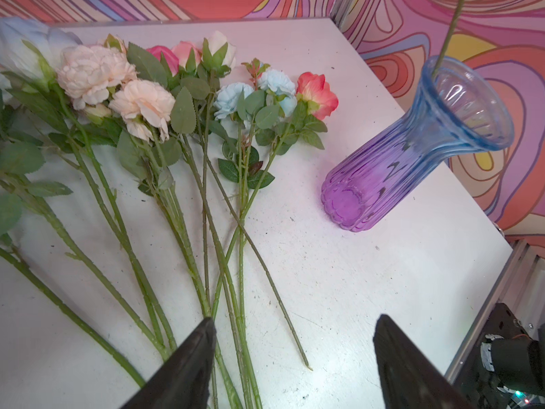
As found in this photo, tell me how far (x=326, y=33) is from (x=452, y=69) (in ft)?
1.568

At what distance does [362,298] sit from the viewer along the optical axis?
0.323m

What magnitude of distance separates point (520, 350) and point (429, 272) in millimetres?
135

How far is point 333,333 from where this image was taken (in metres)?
0.295

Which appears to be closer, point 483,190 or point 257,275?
point 257,275

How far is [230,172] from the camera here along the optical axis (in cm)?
33.5

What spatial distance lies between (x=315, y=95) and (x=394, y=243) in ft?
0.916

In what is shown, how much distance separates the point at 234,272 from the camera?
0.964ft

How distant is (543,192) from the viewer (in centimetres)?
42.0

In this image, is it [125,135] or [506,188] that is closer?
[125,135]

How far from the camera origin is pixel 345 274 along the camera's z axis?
0.331 metres

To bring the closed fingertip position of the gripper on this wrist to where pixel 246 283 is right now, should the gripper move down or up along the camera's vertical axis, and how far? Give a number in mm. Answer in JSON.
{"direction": "down", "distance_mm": 43}

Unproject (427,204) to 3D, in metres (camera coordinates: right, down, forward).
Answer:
(0.317, 0.000, 0.435)

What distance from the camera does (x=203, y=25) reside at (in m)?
0.464

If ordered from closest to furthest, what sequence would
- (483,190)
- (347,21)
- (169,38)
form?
1. (169,38)
2. (483,190)
3. (347,21)

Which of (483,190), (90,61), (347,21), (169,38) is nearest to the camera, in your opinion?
(90,61)

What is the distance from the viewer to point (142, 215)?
29.6 centimetres

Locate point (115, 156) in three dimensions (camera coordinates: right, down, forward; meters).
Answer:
(-0.201, -0.059, 0.317)

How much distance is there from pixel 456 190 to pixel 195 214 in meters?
0.544

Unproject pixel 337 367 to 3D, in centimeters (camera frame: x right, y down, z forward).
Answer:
(8.3, 19.0, 28.1)

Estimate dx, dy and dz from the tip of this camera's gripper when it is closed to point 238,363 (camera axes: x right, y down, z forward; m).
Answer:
(-0.044, 0.114, 0.163)

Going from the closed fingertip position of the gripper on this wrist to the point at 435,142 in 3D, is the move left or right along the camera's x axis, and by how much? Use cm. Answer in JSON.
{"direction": "right", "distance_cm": 14.2}

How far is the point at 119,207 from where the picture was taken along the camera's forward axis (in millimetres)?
294

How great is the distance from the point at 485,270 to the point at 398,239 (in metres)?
0.205

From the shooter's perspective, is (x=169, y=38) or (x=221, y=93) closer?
(x=221, y=93)

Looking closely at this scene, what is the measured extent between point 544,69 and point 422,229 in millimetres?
347

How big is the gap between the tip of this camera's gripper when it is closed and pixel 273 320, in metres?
0.208
